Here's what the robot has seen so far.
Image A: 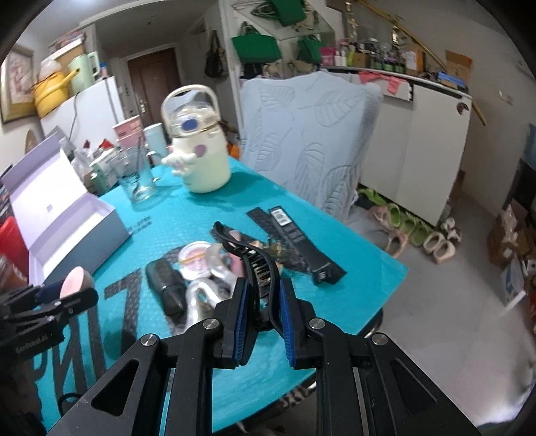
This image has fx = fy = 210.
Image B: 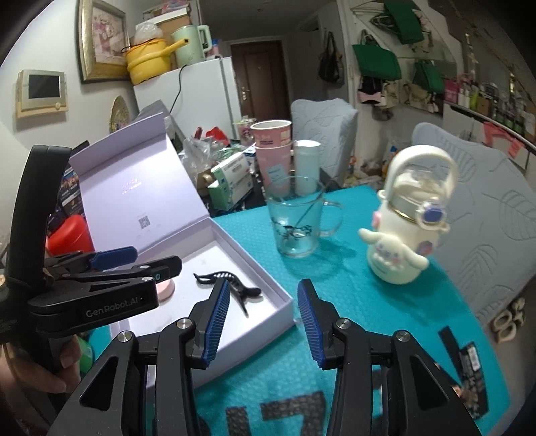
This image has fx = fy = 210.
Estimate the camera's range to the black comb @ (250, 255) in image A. 14.4 centimeters.
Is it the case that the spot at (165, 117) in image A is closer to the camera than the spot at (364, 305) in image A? No.
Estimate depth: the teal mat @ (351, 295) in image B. 26.2 centimeters.
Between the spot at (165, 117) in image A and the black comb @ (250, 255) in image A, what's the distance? 29.8 centimeters.
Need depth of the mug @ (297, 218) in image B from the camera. 27.5 centimeters.
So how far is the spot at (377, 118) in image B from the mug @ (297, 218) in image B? 202.7 centimeters.
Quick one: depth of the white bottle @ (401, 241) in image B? 20.3 centimeters.
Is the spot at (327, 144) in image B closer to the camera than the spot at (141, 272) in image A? No.
